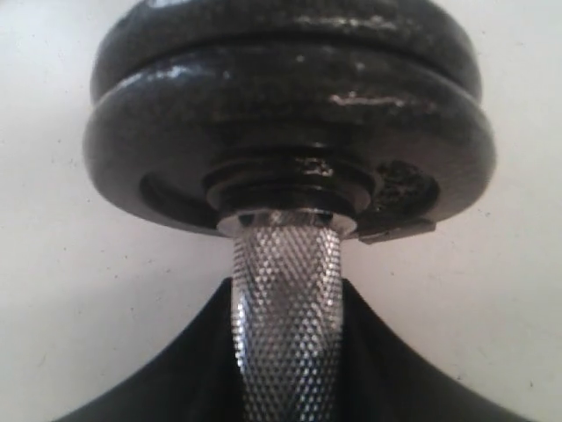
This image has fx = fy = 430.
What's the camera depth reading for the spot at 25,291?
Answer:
approximately 16.4 cm
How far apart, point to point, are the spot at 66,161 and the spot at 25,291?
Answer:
approximately 5.2 cm
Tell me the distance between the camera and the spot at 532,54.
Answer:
approximately 17.2 cm
